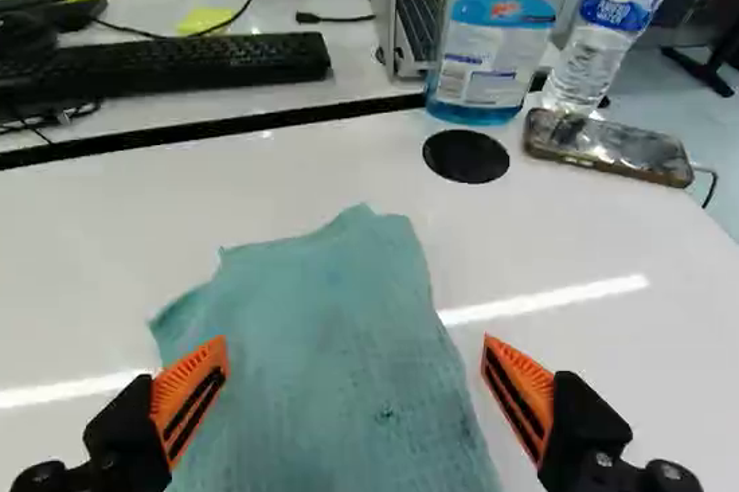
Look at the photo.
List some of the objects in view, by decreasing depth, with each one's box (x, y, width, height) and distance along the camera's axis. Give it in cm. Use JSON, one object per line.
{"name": "yellow sticky note", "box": [176, 8, 60, 27], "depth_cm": 51.6}
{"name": "smartphone", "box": [524, 109, 169, 79], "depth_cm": 33.4}

